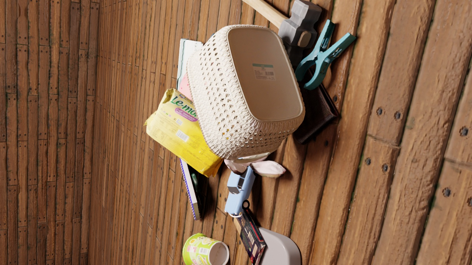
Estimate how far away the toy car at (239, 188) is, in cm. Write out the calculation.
Edge pixels: (249, 166), (232, 217)
True size across the view ≈ 12.6 cm
Size in pixels = √((249 − 232)² + (217 − 166)²) = 54 px
Focal length ≈ 340 px
Depth = focal length × true size ÷ size in pixels = 340 × 12.6 ÷ 54 = 79.3 cm
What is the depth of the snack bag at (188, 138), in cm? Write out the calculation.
Edge pixels: (151, 113), (221, 164)
True size across the view ≈ 22.9 cm
Size in pixels = √((221 − 151)² + (164 − 113)²) = 87 px
Depth = focal length × true size ÷ size in pixels = 340 × 22.9 ÷ 87 = 89.5 cm
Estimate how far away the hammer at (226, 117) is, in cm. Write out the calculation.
Edge pixels: (222, 73), (236, 193)
True size across the view ≈ 29.9 cm
Size in pixels = √((236 − 222)² + (193 − 73)²) = 121 px
Depth = focal length × true size ÷ size in pixels = 340 × 29.9 ÷ 121 = 84.0 cm
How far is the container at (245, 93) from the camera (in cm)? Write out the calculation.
Edge pixels: (226, 25), (263, 153)
True size across the view ≈ 25.0 cm
Size in pixels = √((263 − 226)² + (153 − 25)²) = 133 px
Depth = focal length × true size ÷ size in pixels = 340 × 25.0 ÷ 133 = 63.9 cm
